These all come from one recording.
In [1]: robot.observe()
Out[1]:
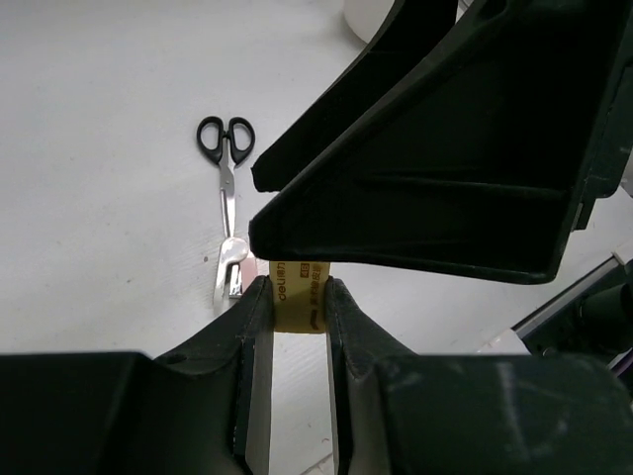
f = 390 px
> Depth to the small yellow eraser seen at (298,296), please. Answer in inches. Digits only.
5.4
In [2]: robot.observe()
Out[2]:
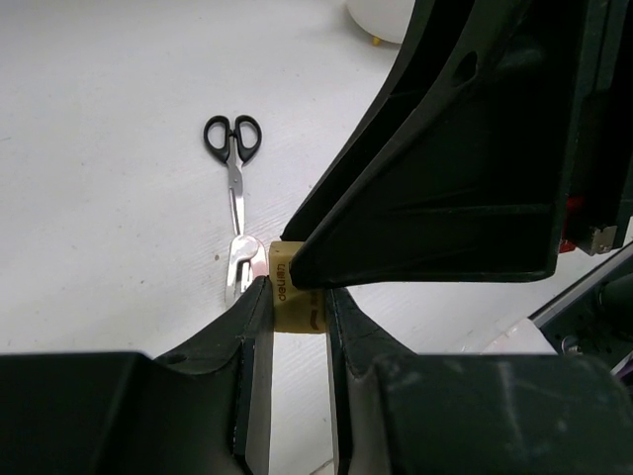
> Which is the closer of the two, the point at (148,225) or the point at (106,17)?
point at (148,225)
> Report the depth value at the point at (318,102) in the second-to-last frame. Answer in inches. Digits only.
5.7
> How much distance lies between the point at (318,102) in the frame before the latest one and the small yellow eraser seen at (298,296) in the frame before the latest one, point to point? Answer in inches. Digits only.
2.9
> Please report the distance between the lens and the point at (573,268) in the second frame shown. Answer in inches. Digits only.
17.3
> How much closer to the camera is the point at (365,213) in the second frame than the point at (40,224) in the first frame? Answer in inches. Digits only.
9.4
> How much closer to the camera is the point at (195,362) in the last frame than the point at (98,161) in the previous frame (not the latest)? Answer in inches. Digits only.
12.7
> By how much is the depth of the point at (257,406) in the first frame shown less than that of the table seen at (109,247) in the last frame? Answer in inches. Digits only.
10.3
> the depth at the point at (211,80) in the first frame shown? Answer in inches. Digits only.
18.4
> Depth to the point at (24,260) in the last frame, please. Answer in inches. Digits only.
13.5
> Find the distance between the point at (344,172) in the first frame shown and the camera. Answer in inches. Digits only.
3.9
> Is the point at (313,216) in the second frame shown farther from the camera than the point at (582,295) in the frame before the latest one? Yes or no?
no
